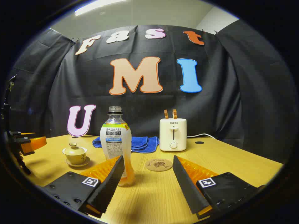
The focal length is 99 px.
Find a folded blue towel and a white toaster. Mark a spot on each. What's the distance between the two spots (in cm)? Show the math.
Folded blue towel: at (141, 143), depth ≈ 53.1 cm
White toaster: at (173, 134), depth ≈ 42.8 cm
Offset in the image plane ≈ 17.3 cm
Depth offset = 53.1 − 42.8 = 10.3 cm
Straight-line distance = √(offset in the image plane² + depth offset²) = √(17.3² + 10.3²) = 20.1 cm
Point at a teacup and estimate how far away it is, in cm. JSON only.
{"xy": [75, 153], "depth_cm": 21.8}
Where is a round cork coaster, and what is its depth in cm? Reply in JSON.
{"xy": [158, 165], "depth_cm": 31.2}
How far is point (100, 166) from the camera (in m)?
0.098
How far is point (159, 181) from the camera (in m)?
0.215
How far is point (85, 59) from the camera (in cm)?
69.2
